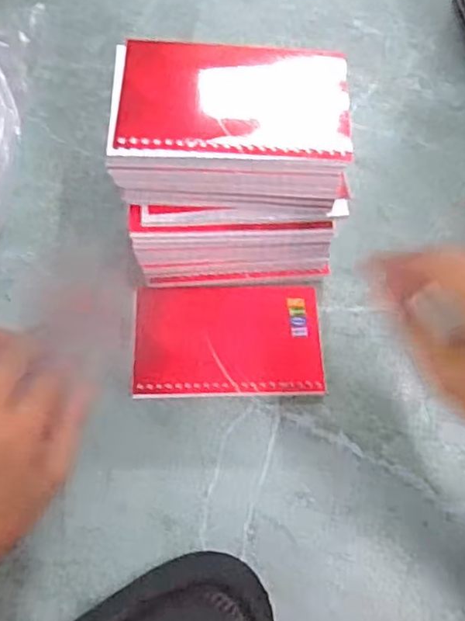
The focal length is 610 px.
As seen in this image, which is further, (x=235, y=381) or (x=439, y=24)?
(x=439, y=24)

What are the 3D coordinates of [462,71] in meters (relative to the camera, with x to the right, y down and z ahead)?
(0.215, -0.224, 0.564)

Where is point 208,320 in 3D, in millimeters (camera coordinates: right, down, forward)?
(-17, 6, 435)

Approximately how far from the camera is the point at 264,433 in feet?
1.36

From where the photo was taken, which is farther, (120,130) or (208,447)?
(208,447)

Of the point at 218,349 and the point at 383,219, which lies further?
the point at 383,219

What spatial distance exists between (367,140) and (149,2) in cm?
25.4

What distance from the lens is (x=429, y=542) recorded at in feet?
1.30

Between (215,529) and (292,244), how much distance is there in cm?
18.8

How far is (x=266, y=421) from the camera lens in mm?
416

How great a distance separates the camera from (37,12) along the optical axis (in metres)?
0.52

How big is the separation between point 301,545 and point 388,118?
14.19 inches

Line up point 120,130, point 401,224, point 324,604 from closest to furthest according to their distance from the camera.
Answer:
point 120,130, point 324,604, point 401,224

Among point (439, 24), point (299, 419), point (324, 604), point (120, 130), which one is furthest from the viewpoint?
point (439, 24)

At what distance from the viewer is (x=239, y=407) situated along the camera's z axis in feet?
1.36

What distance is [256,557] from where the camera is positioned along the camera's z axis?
1.258ft

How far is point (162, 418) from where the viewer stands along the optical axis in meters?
0.41

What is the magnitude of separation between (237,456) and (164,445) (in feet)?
0.16

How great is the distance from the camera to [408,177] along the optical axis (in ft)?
1.68

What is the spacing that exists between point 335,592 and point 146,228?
25.0cm

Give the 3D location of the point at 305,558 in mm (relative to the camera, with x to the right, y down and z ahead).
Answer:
(45, 151, 385)

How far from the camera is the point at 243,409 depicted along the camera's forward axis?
0.42m

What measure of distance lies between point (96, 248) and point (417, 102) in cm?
31.3
